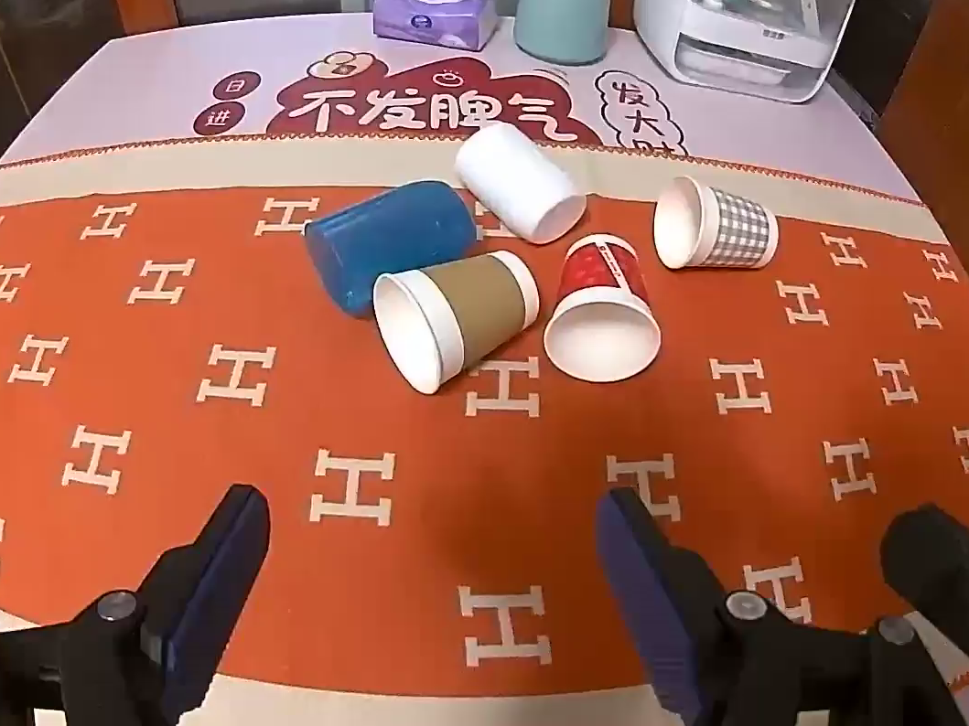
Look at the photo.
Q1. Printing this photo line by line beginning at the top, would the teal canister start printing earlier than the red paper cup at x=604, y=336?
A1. yes

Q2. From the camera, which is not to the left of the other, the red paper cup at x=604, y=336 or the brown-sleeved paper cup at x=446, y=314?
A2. the red paper cup

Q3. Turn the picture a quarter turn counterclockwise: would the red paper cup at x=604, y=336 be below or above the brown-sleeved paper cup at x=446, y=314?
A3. above

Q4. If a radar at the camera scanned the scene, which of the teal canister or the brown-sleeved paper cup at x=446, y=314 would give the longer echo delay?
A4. the teal canister

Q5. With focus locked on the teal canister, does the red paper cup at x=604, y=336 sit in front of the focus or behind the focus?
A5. in front of the focus

